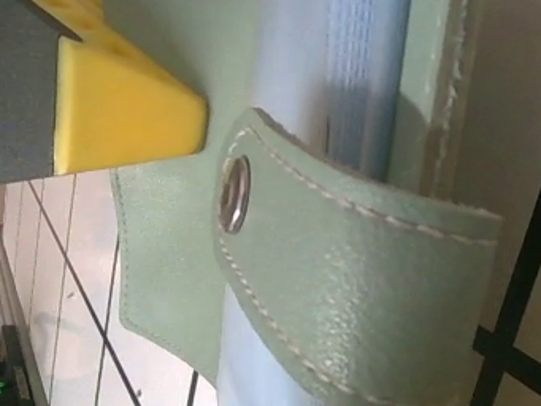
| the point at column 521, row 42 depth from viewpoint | 8.9 centimetres |
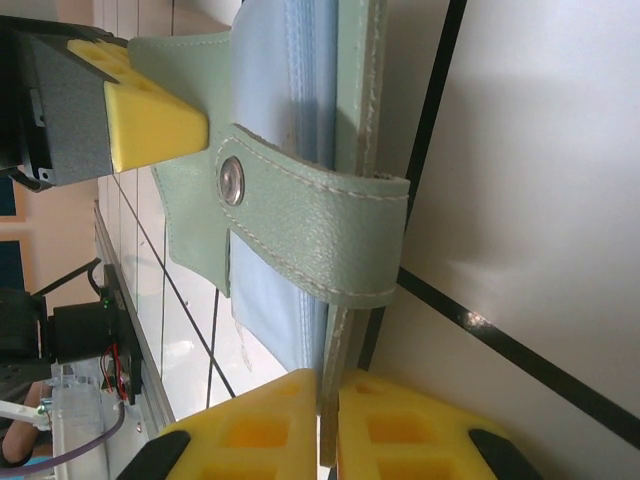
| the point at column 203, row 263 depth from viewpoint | 18.4 centimetres |
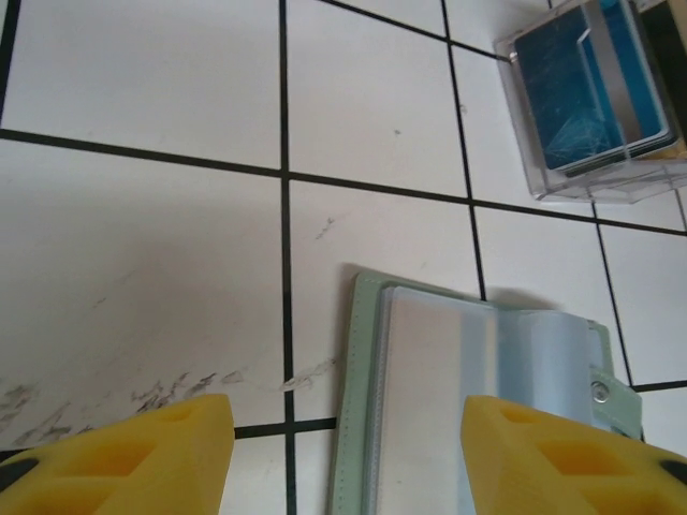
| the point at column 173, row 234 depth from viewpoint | 15.4 centimetres |
